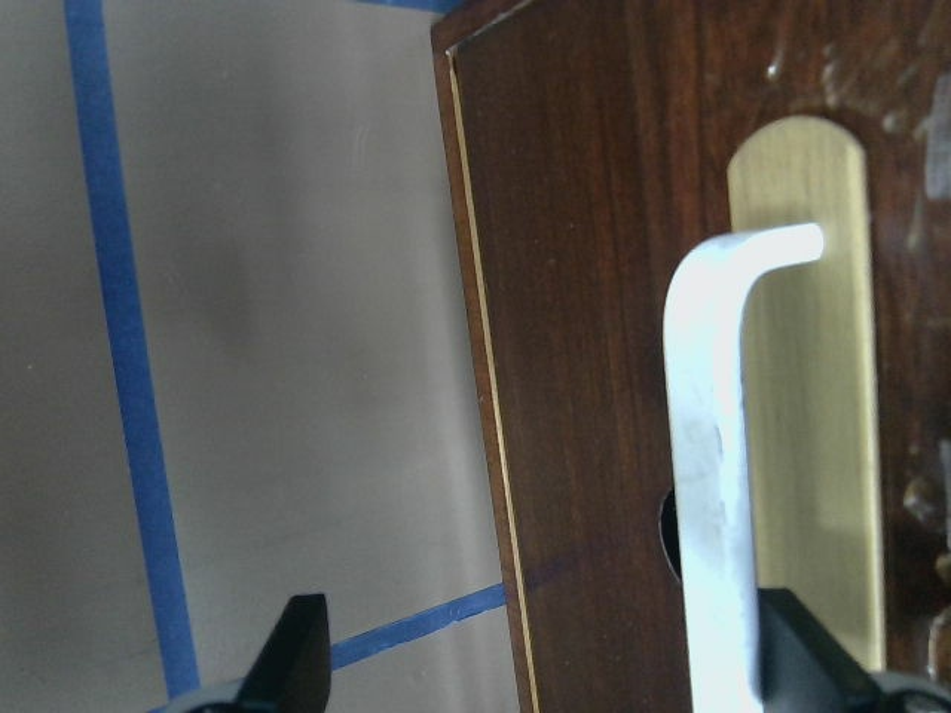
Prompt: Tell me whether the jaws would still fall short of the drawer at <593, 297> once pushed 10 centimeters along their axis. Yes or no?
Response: No.

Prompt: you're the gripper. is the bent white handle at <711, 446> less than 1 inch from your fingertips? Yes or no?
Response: No.

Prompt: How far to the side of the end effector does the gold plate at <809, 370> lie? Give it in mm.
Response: 55 millimeters to the right.

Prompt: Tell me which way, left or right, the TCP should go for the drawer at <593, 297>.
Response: Right.

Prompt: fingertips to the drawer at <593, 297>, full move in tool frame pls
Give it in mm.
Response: 21 millimeters to the right, then 70 millimeters up, then 55 millimeters forward.

